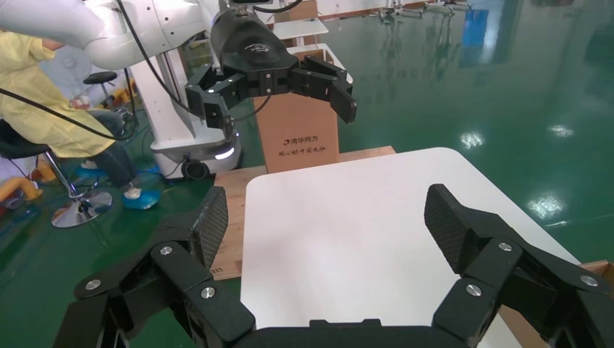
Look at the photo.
**Question:** distance from camera to the point at (415, 320)?
(A) 11.1 inches
(B) 18.5 inches
**Answer:** B

